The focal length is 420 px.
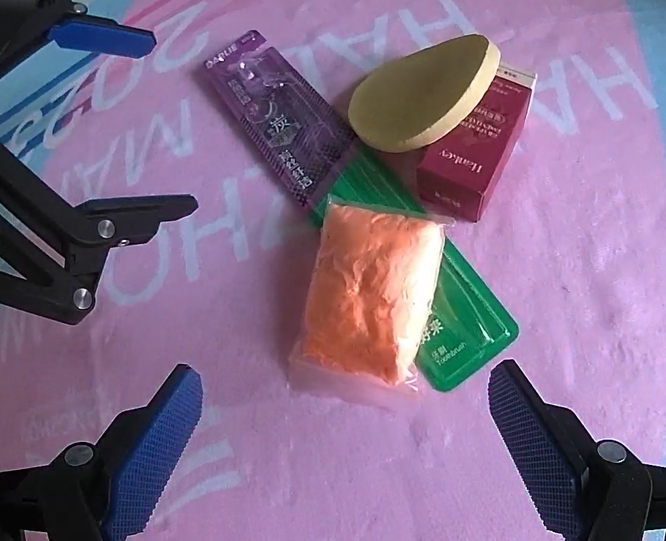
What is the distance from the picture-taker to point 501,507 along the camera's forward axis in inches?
5.37

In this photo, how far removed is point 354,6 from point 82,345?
0.260m

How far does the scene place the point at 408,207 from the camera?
0.176 meters

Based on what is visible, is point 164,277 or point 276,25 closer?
point 164,277

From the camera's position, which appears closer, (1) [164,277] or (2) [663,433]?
(2) [663,433]

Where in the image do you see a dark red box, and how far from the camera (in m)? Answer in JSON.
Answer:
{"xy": [475, 155], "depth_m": 0.148}

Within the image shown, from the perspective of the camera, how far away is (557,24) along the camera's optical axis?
0.186 meters

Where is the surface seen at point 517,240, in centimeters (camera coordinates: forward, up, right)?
(16.3, 1.2, 7.7)

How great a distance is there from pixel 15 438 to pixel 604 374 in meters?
0.337

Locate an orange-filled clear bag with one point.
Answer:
[374,285]

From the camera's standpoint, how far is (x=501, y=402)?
10.3cm

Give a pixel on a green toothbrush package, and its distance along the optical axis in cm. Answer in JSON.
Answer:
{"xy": [467, 312], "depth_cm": 15.9}

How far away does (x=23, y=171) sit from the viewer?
11.0 centimetres

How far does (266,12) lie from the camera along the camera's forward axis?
9.45 inches

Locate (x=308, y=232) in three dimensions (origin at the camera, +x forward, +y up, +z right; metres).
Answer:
(0.188, 0.017, -0.011)

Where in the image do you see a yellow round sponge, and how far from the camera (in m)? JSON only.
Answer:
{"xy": [421, 95], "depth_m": 0.161}

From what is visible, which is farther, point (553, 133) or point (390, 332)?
point (553, 133)

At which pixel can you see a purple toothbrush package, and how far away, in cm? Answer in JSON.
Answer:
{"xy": [278, 115], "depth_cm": 20.3}

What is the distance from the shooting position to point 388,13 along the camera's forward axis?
0.215 m

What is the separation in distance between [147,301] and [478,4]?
25.3cm

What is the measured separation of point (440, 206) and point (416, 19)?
12.5cm

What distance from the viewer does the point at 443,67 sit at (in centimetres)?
16.1
